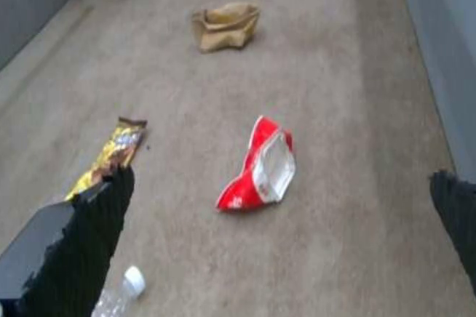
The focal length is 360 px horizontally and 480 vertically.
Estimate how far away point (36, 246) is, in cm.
7.7
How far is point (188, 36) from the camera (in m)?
1.04
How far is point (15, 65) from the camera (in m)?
1.14
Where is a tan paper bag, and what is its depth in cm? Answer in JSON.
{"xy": [228, 26], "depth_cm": 93.2}
